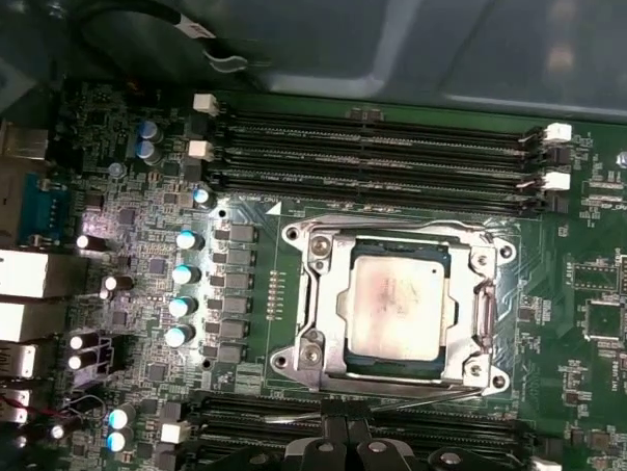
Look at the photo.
Question: Estimate depth: the surface at column 84, row 74.
Answer: 18.4 cm

Question: Estimate depth: the thin locking lever @ column 295, row 418.
Answer: 17.1 cm

Question: Estimate depth: the surface at column 202, row 386.
Answer: 17.7 cm

